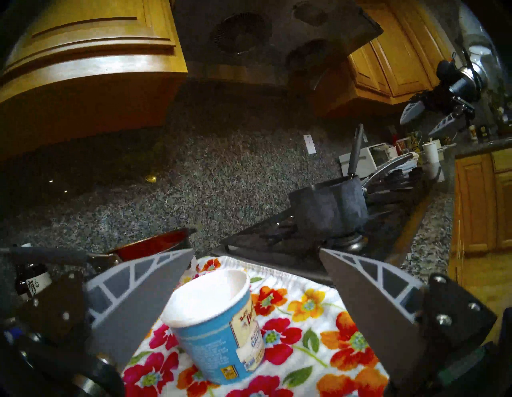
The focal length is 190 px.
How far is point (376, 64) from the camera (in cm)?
123.7
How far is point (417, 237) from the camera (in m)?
0.298
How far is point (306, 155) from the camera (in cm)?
105.6
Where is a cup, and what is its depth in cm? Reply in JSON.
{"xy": [219, 327], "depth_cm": 14.3}
